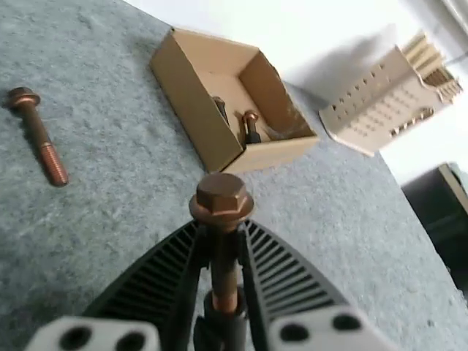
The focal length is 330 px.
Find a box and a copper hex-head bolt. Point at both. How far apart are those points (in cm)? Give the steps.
Box: pixel (186, 67), depth ≈ 32.6 cm
Copper hex-head bolt: pixel (23, 100), depth ≈ 23.3 cm
Offset across the image ≈ 11.4 cm
Depth offset = 32.6 - 23.3 = 9.3 cm
Total distance = √(offset across the image² + depth offset²) = √(11.4² + 9.3²) = 14.7 cm
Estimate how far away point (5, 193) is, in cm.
20.1
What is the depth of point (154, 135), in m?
0.31
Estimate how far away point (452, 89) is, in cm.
54.9
